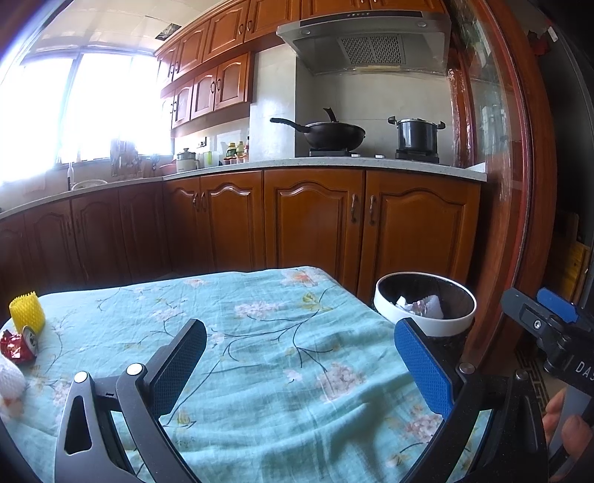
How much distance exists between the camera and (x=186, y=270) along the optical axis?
1481 millimetres

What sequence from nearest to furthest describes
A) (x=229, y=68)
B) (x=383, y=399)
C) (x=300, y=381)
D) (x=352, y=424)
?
(x=352, y=424), (x=383, y=399), (x=300, y=381), (x=229, y=68)

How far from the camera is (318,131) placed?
40.12 inches

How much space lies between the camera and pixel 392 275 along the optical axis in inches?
18.27

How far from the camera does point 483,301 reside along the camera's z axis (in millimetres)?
695

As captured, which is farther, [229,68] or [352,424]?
[229,68]

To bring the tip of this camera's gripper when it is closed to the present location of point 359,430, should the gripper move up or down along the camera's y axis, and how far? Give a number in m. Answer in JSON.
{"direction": "down", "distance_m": 0.125}

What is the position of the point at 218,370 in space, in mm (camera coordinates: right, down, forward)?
(-94, 137, 238)

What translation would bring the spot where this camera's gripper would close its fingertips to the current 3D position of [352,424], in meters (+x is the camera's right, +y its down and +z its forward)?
(0.050, 0.122, 0.037)

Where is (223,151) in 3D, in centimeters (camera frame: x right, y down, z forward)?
(-63.8, -87.2, 177.8)

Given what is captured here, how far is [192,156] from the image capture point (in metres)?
1.597

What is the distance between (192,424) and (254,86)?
167.1 centimetres

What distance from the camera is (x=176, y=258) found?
59.17 inches

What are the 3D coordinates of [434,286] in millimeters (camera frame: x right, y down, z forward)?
(306, 74, 458)

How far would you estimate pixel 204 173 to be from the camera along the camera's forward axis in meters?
1.191

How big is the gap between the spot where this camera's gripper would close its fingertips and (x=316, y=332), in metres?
0.203

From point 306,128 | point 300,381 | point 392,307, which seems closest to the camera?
point 300,381

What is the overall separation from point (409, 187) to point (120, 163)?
1957 millimetres

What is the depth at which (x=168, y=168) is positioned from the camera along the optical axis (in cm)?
164.7

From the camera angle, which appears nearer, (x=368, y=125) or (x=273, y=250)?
(x=273, y=250)

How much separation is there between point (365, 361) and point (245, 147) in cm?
170.3

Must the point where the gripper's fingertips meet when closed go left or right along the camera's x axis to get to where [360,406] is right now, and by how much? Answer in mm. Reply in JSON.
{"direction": "right", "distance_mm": 61}

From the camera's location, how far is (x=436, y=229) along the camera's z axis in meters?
0.767

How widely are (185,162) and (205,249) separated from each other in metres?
0.800

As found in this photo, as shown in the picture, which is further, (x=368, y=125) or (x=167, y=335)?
(x=368, y=125)

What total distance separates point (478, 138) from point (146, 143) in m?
2.485

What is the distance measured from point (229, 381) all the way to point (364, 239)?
0.780 metres
